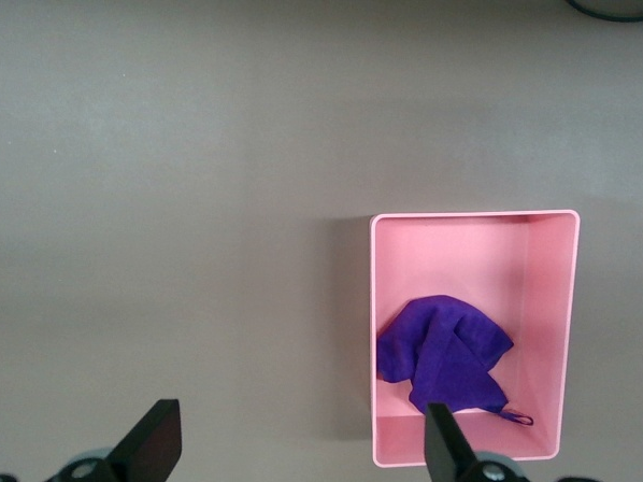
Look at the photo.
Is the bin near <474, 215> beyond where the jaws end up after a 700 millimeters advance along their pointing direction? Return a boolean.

false

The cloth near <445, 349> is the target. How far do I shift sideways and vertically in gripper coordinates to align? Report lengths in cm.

16.7 centimeters to the right, 11.0 centimeters down

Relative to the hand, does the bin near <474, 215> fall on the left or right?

right

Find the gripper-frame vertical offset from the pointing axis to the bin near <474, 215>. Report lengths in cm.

7.3 centimeters up

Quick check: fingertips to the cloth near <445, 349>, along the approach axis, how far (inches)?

15.6 inches

